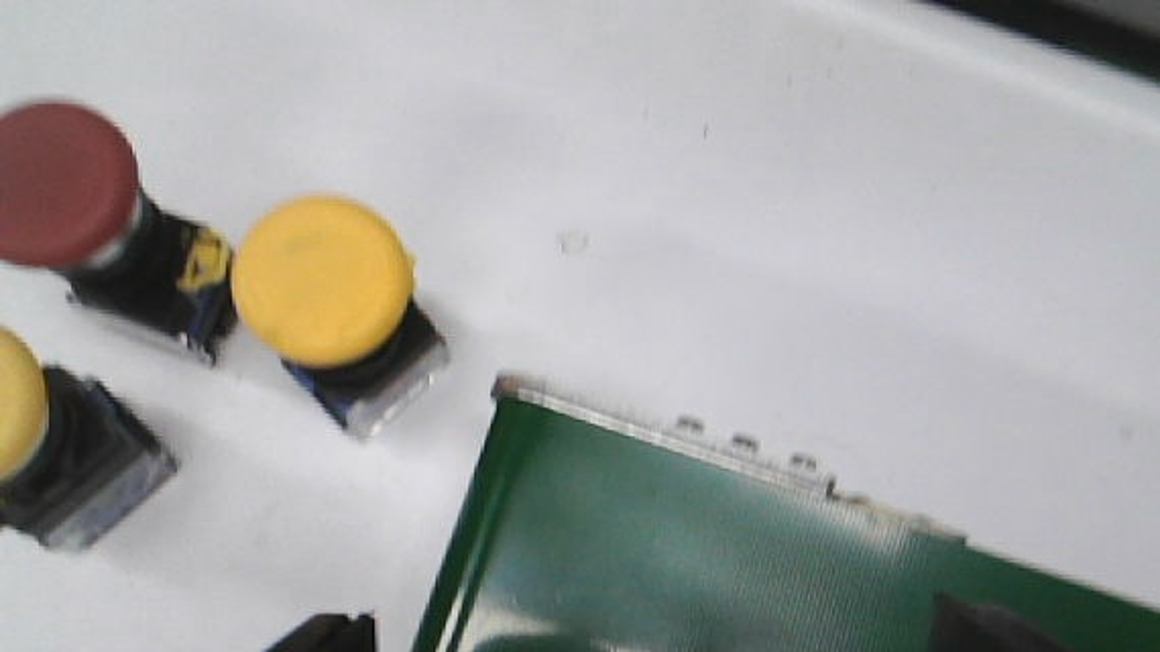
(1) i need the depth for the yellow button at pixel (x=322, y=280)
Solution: 22.5 centimeters
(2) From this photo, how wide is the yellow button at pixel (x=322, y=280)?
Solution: 3.8 centimeters
